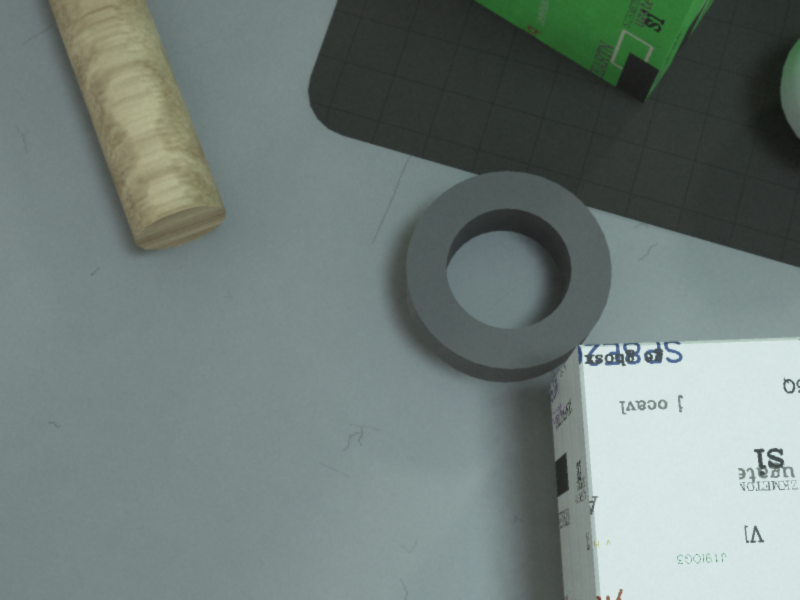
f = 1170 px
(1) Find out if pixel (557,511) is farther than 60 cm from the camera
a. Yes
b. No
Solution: b
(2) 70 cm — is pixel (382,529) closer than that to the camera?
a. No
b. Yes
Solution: b
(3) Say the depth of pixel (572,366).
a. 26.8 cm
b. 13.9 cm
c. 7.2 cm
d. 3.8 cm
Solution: a
